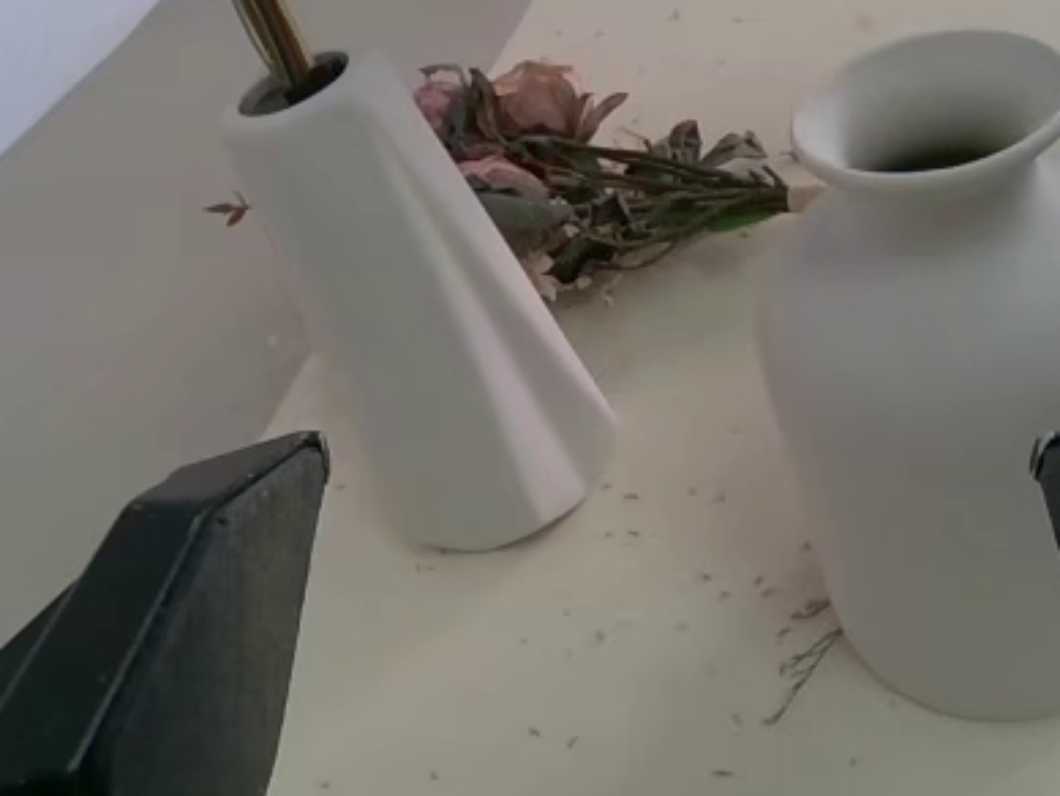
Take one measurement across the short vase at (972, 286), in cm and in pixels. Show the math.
Physical size ≈ 12.9 cm
Opposite edges: (914, 699), (1009, 33)
Size in pixels = √((1009 - 914)² + (699 - 33)²) = 673 px
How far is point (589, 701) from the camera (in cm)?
25.1
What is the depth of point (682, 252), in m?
0.37
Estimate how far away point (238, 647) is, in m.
0.08
